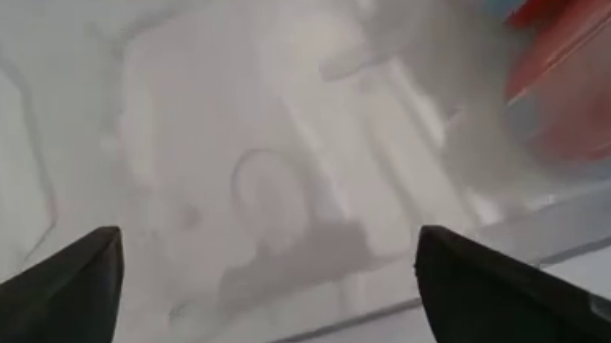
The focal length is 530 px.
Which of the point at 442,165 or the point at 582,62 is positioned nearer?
the point at 582,62

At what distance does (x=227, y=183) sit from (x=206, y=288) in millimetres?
50

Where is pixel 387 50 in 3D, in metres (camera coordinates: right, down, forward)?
(0.038, -0.057, 0.254)

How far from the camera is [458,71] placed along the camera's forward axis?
25.1cm

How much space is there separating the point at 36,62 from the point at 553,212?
10.29 inches

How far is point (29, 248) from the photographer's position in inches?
9.66

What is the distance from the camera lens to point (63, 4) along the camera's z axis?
265 mm

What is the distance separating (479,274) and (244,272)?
0.162 metres

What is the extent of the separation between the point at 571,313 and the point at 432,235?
35 mm

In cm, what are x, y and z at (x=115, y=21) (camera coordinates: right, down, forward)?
(-10.0, -7.9, 26.2)

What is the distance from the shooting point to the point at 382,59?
25.3cm

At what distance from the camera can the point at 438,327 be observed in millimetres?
105

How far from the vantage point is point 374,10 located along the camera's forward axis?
25.7 cm

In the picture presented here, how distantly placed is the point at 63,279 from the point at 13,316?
12 millimetres

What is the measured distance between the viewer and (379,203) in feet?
0.797

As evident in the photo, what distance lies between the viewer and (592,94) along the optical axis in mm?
170

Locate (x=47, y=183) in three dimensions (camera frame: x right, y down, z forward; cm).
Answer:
(-13.2, 0.6, 25.0)

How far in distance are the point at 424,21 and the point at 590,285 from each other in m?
0.135

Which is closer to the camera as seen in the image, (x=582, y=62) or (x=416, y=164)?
(x=582, y=62)

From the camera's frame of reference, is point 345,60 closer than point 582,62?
No

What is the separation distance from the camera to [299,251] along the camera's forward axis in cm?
24.1
